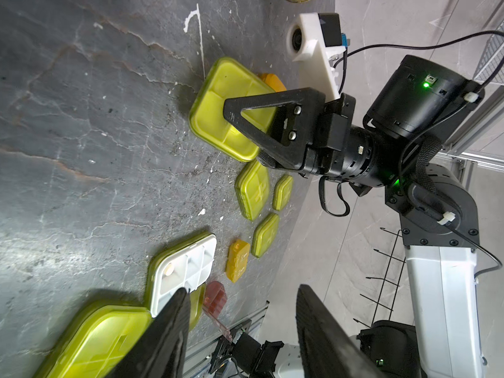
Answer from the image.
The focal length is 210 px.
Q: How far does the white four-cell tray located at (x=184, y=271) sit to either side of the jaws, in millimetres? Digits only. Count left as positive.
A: 63
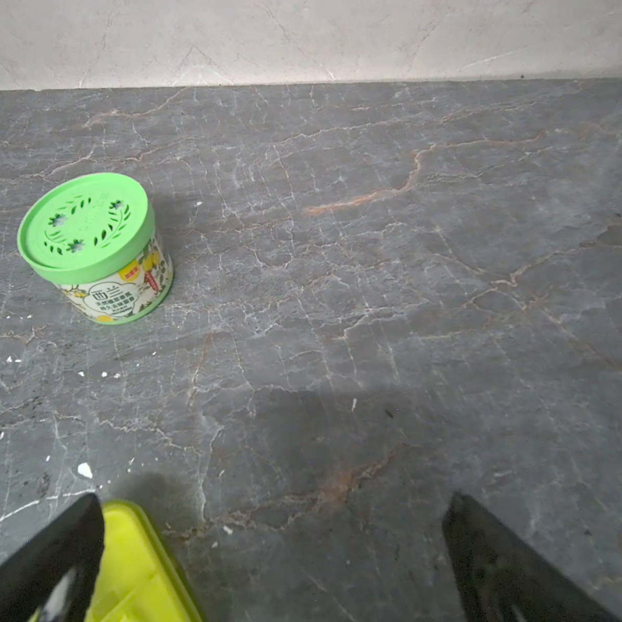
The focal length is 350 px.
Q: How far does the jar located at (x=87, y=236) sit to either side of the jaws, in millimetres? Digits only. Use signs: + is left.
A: 103
